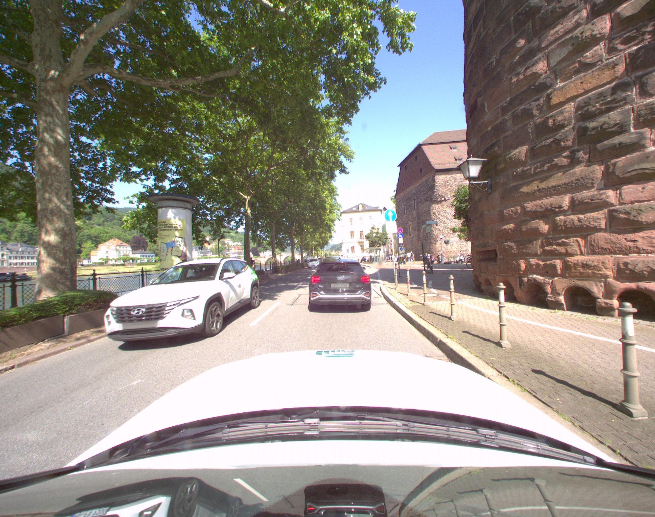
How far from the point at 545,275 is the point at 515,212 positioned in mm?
1560

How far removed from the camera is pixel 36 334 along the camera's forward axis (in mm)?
4778

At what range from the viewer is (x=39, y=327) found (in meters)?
4.84

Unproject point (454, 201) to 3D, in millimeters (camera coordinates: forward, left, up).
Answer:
(19768, -9895, 4400)

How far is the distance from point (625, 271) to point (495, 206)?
2764mm

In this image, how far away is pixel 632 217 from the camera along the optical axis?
4158mm

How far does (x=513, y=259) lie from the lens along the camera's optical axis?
19.5 ft

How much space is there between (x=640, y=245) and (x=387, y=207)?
775 cm

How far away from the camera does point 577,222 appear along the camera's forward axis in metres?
4.74

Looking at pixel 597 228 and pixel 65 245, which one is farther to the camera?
pixel 65 245

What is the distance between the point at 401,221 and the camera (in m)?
52.5

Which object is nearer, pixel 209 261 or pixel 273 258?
pixel 209 261

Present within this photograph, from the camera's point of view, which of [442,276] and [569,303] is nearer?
[569,303]

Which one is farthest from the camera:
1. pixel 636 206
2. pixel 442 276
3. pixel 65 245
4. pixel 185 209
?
pixel 442 276

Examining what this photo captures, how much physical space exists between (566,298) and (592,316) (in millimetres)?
678

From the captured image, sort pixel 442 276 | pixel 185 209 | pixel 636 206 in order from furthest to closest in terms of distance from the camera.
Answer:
pixel 442 276, pixel 185 209, pixel 636 206

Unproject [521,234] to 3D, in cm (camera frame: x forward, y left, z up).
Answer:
(570, -440, 52)

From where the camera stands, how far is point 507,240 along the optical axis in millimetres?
6129

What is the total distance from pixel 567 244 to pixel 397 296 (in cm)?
424

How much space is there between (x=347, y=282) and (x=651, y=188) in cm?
574

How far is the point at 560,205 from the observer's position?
498 centimetres

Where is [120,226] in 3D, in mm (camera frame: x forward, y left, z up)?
(18141, 15633, 2246)

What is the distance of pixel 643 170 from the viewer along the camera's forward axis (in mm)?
4073
